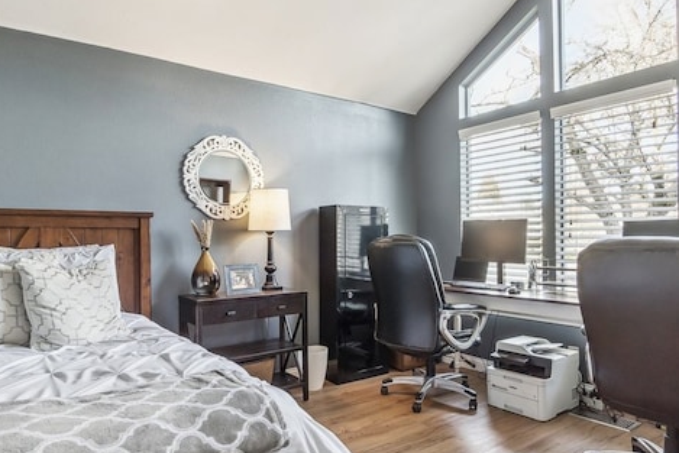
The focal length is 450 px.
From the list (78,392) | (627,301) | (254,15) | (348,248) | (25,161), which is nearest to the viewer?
(78,392)

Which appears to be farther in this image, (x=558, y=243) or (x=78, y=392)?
(x=558, y=243)

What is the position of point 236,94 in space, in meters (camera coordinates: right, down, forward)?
(-0.79, -1.01, 3.48)

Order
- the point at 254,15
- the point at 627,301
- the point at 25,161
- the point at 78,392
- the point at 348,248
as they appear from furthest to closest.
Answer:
1. the point at 348,248
2. the point at 254,15
3. the point at 25,161
4. the point at 627,301
5. the point at 78,392

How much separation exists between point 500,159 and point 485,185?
0.86 ft

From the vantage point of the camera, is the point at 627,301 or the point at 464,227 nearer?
the point at 627,301

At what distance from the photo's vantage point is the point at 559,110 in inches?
142

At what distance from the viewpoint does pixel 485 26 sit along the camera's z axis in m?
4.07

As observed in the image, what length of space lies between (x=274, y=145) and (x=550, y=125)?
2.23m

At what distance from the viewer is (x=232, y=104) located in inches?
136

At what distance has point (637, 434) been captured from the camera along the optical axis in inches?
103

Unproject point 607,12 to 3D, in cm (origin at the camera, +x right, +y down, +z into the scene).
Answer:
(201, -161, 350)

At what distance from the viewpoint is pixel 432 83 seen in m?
4.42

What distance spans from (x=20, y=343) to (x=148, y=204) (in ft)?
4.17

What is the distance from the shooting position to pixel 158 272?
3074 millimetres

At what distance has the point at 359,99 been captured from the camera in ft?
13.8

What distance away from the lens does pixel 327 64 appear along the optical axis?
3.72 meters

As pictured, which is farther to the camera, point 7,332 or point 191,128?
point 191,128

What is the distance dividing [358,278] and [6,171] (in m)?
2.50

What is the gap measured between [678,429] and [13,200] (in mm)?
3570

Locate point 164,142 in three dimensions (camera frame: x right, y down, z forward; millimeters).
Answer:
(-1216, -581, 3128)

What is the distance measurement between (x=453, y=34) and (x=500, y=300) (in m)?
2.31

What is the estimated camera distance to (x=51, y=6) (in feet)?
8.58
